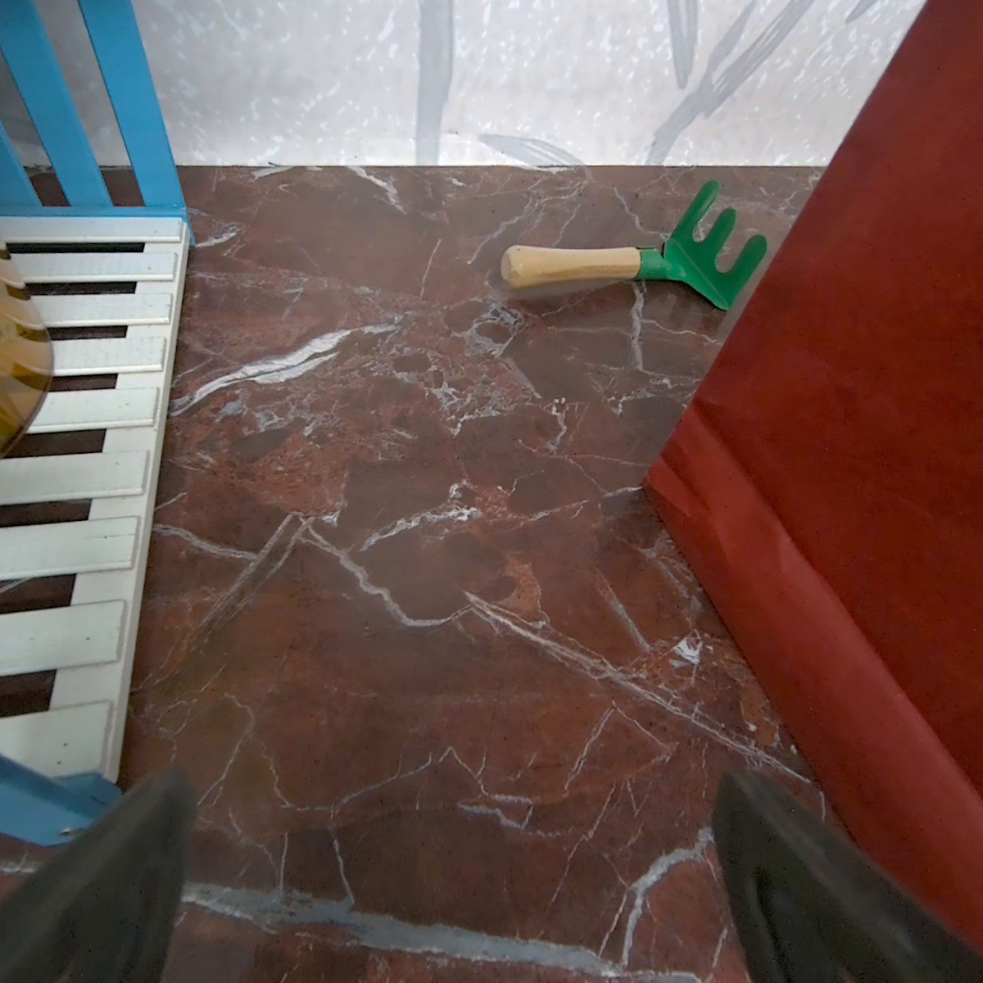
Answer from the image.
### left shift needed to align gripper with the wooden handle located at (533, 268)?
no

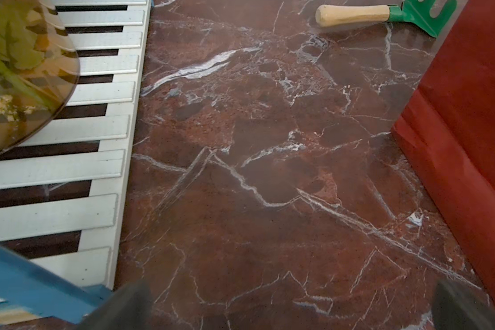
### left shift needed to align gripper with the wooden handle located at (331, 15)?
no

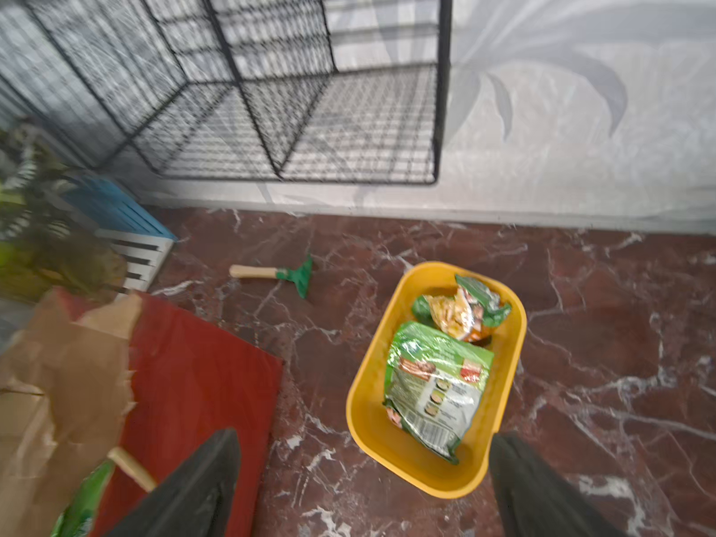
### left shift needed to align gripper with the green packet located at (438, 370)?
no

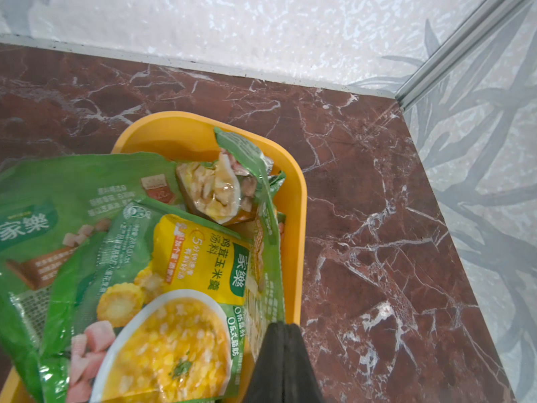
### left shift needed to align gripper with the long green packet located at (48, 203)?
yes

